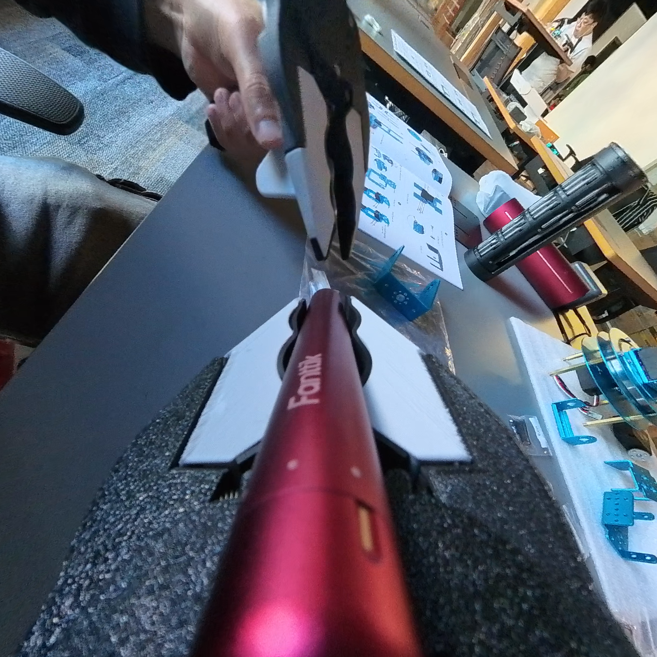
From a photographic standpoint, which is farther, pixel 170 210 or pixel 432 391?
pixel 170 210

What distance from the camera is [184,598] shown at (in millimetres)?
41

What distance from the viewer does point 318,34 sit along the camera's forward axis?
15.6 cm

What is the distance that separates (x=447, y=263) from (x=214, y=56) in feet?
1.05

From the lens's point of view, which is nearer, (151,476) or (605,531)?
(151,476)

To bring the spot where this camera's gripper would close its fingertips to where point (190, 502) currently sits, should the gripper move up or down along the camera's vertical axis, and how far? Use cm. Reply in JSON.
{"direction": "down", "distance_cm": 5.0}

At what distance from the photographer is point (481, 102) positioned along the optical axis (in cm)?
126.5

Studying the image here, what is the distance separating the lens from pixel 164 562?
1.74 inches

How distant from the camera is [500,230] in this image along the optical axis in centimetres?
37.8

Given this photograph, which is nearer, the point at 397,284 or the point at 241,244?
the point at 241,244

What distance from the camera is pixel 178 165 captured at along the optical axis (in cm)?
120.7

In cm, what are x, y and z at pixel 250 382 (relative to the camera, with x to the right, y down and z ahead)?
(-2.4, 1.6, 8.4)

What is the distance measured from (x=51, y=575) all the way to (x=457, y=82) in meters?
1.67

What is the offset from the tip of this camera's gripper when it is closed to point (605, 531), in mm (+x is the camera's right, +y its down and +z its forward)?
(277, 218, 122)

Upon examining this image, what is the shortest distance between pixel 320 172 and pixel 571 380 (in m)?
0.44

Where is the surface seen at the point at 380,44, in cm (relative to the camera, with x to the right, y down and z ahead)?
(14.2, -77.7, 75.5)

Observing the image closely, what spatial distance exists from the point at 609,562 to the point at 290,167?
43.5cm

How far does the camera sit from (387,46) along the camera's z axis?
31.23 inches

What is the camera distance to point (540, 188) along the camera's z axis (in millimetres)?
1688

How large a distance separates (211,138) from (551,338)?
1.700 ft

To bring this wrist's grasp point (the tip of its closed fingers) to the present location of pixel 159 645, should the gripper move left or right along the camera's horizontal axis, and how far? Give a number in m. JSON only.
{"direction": "left", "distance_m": 0.022}

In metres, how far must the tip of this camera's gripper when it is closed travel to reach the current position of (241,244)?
0.11

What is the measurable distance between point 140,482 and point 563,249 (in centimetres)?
188.2

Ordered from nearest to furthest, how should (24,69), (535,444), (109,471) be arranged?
(109,471)
(535,444)
(24,69)

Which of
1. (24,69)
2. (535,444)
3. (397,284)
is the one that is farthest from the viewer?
(24,69)

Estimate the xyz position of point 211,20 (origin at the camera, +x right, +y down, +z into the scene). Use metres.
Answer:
(-0.074, -0.194, 0.173)

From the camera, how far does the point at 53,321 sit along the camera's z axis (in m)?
0.30
